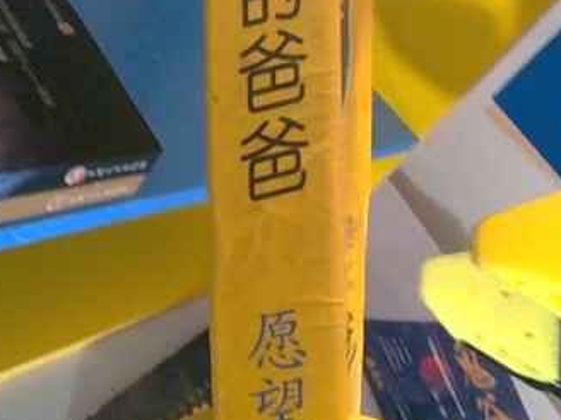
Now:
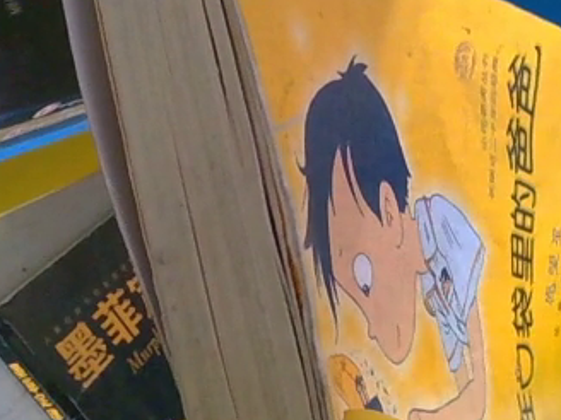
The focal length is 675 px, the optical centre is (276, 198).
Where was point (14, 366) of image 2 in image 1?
out of view
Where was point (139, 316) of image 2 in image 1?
out of view
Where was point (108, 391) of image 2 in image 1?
out of view
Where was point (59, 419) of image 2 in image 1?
out of view
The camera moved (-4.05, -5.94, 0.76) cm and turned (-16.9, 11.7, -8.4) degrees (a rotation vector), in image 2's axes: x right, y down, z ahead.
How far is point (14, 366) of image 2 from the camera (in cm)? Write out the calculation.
Same point in image 1: out of view, so can't triangulate
Depth ≈ 31.9 cm
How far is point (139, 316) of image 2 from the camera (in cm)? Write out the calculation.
Same point in image 1: out of view, so can't triangulate
Depth ≈ 37.5 cm
